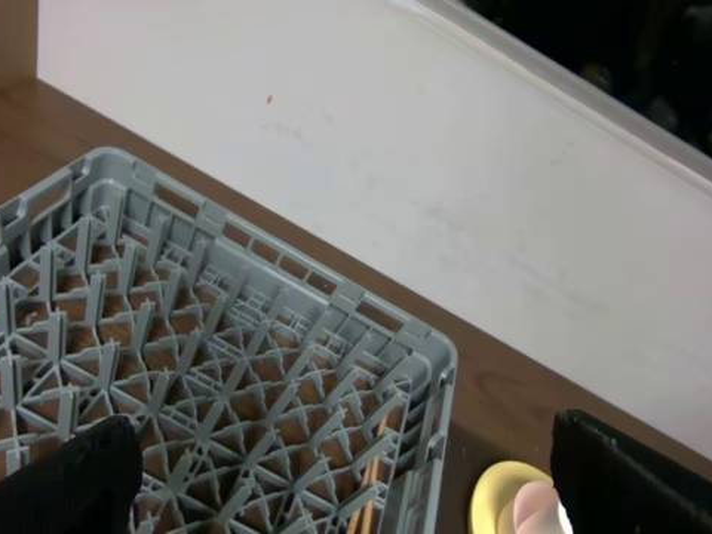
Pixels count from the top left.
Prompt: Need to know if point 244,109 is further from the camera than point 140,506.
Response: yes

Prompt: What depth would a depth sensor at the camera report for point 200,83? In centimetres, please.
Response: 66.3

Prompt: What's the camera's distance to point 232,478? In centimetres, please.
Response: 45.7

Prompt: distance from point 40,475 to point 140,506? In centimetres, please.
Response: 41.5

